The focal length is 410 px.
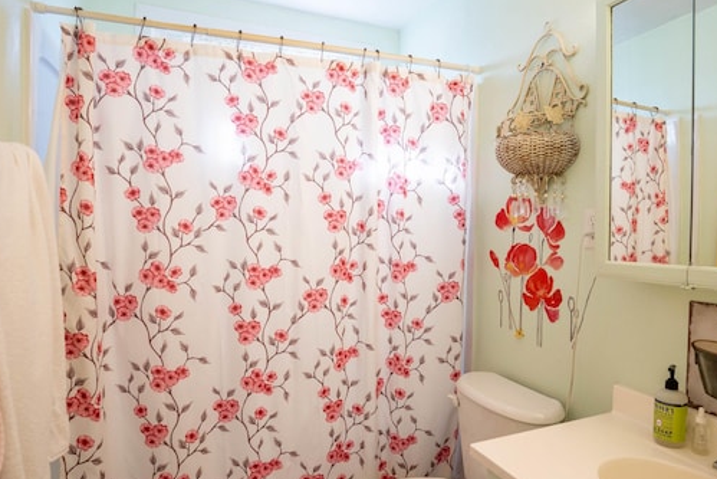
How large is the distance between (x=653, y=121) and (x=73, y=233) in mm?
1733

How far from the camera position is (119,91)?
4.65 feet

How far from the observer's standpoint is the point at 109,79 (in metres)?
1.41

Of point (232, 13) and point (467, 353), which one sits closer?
point (467, 353)

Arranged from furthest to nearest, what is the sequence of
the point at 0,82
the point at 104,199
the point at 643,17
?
the point at 104,199 → the point at 0,82 → the point at 643,17

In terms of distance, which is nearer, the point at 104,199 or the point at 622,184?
the point at 622,184

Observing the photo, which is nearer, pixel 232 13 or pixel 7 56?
pixel 7 56

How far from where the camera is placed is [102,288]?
56.4 inches

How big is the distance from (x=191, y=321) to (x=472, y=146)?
1338mm

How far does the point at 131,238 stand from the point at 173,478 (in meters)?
0.84

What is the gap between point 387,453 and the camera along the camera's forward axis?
5.79 ft

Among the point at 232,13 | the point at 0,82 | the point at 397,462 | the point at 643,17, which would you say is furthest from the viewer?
the point at 232,13

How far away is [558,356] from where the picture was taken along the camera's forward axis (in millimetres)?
1391

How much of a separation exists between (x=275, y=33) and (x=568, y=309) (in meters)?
2.08

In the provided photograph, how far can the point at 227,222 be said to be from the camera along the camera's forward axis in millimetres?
1511

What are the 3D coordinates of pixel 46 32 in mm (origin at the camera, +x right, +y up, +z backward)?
(-1104, 741, -1536)

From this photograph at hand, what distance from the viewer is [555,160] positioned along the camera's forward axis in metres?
1.28

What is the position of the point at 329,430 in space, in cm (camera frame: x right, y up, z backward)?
(-10, -74, -166)

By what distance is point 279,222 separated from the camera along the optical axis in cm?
155

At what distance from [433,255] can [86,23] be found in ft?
4.81

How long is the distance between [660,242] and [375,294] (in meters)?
0.99

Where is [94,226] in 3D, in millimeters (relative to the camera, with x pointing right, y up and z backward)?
(-846, 45, -1407)

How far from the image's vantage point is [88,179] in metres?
1.39
